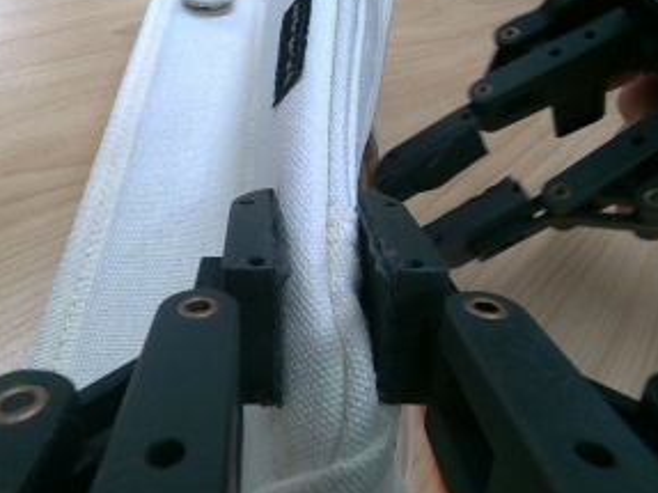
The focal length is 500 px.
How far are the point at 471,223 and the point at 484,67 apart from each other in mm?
220

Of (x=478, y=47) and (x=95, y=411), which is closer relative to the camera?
(x=95, y=411)

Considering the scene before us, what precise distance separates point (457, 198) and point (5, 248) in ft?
0.65

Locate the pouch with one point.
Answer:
(255, 138)

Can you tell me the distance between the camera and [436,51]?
0.33m

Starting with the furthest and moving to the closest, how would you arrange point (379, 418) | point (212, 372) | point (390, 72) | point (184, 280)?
1. point (390, 72)
2. point (184, 280)
3. point (379, 418)
4. point (212, 372)

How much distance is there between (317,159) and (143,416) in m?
0.07

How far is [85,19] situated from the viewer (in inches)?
8.83

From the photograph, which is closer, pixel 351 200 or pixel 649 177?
pixel 351 200

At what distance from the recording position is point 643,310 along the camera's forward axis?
261 mm

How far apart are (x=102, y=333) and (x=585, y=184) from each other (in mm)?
148

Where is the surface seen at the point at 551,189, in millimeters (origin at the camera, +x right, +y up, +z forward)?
(64, 17, 150)

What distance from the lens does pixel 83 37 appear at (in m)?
0.22

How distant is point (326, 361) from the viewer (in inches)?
3.45

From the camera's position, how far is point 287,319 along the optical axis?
3.70 inches

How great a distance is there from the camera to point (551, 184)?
150 millimetres

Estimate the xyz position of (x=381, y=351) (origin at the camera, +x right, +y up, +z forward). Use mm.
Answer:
(9, -18, 88)

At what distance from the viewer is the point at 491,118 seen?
0.18 m
